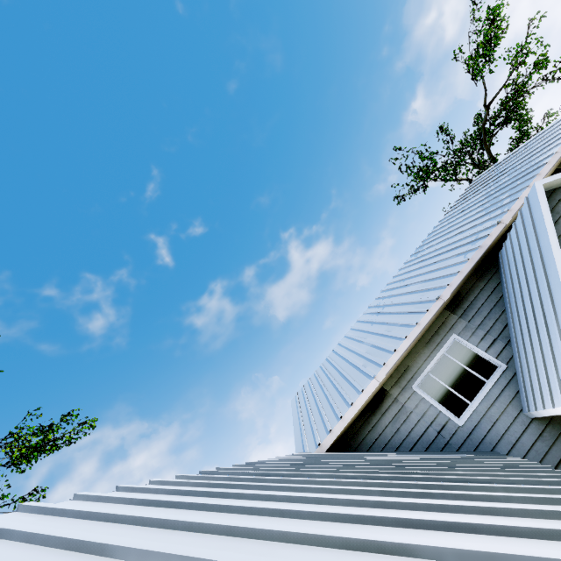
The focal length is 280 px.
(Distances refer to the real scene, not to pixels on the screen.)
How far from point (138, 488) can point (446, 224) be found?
14785 mm

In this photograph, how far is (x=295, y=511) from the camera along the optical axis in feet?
6.41

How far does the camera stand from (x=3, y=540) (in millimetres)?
1651

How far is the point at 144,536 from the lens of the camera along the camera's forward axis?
167 centimetres

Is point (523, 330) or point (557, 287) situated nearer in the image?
point (557, 287)

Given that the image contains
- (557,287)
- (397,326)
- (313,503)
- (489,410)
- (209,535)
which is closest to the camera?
(209,535)

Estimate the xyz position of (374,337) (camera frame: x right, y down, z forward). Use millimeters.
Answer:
(3462, 2109, 10305)

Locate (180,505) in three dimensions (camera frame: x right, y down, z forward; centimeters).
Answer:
(-81, 183, 228)

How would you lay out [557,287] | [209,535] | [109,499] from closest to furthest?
[209,535] → [109,499] → [557,287]

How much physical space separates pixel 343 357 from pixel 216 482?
30.9 feet

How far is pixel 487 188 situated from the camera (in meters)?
12.0

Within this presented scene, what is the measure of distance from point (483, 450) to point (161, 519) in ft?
26.2

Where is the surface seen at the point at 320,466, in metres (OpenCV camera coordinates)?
(0.64, 2.99, 4.51)

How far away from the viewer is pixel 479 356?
25.3ft

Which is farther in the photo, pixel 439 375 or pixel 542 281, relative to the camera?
pixel 439 375

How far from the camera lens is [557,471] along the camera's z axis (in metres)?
3.50

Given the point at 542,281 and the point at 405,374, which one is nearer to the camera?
the point at 542,281

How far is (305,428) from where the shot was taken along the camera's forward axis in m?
9.57

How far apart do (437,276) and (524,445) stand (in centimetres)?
486

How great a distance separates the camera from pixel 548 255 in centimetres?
538

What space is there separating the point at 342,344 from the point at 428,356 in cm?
558

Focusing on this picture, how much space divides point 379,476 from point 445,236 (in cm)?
1139

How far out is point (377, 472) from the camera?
379 centimetres
